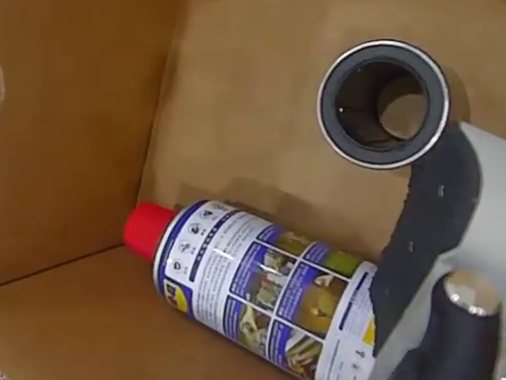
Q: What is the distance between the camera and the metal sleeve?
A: 24.3 cm
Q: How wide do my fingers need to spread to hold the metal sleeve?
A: 5.1 cm
